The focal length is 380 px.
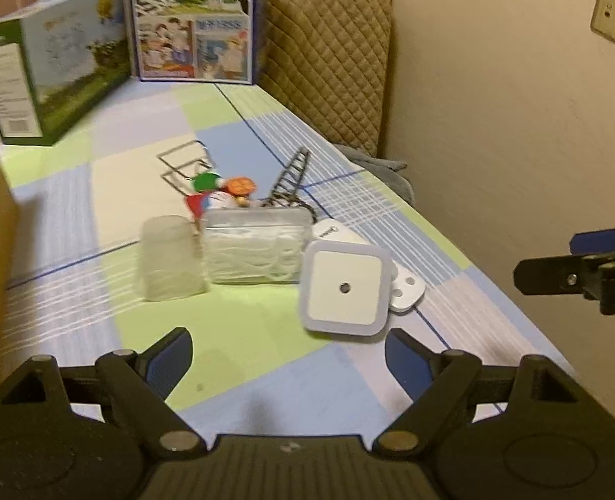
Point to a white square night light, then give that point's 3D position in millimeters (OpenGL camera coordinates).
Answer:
(345, 288), at (27, -27, -263)

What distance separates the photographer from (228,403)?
234mm

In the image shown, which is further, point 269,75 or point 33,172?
point 269,75

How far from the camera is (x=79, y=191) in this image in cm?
37.4

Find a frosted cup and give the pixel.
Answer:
(172, 257)

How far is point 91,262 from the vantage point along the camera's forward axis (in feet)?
1.002

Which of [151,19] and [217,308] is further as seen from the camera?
[151,19]

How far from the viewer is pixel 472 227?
2.924 ft

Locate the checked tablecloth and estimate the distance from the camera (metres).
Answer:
[250, 350], 0.265 metres

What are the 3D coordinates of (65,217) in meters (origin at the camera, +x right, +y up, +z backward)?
(-0.260, 0.034, -0.342)

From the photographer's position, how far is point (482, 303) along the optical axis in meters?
0.309

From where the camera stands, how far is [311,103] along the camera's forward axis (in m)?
0.803

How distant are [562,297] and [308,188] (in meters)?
0.668

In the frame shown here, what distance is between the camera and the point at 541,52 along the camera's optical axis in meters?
0.556

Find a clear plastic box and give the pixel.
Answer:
(256, 247)

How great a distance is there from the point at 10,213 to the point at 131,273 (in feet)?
0.579

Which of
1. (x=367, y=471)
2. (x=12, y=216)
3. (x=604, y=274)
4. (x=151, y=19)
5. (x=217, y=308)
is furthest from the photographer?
(x=151, y=19)

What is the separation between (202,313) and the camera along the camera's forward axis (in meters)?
0.284

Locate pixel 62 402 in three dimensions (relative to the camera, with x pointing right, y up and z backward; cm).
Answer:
(-5.2, -3.3, -6.2)

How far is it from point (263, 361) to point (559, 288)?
19.7 cm

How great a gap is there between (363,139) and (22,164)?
0.781 meters

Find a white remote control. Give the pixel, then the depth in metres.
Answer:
(403, 292), 0.293 metres
